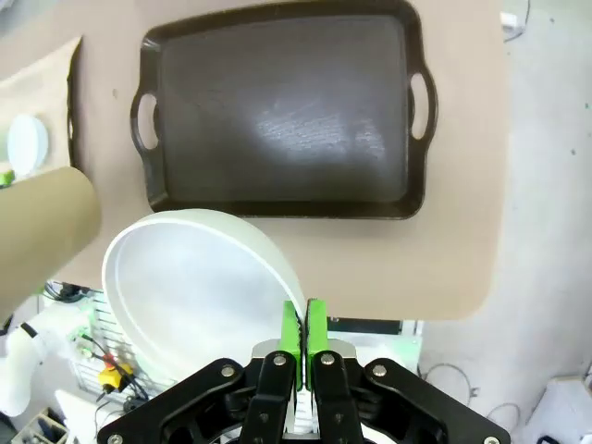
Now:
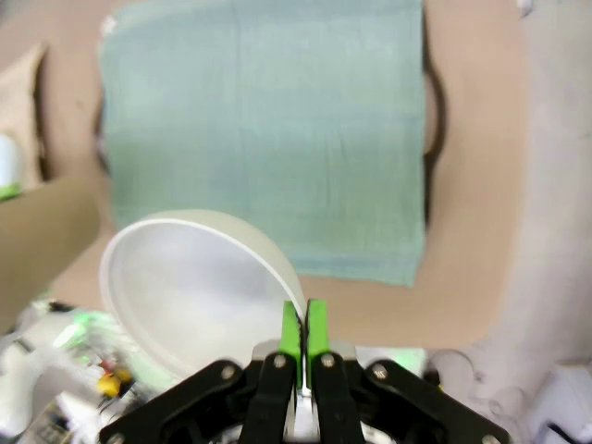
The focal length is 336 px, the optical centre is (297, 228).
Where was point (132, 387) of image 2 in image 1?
[133, 382]
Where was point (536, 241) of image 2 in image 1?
[527, 255]
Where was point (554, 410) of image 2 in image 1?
[551, 426]
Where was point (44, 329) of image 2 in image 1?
[49, 317]
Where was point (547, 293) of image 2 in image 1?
[539, 307]
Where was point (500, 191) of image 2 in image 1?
[485, 174]
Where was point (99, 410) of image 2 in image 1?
[96, 407]
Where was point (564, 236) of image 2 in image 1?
[555, 250]
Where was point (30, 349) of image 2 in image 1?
[34, 334]
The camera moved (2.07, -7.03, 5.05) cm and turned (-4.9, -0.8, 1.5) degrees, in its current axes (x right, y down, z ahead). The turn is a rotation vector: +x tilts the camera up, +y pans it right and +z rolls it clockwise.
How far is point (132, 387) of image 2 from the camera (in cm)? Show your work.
In image 1: (133, 382)
Lens distortion: too large to triangulate
Depth by eye ≈ 80.5 cm
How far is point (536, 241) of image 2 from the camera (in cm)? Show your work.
In image 1: (527, 255)
Lens distortion: too large to triangulate
Depth by eye ≈ 120.5 cm
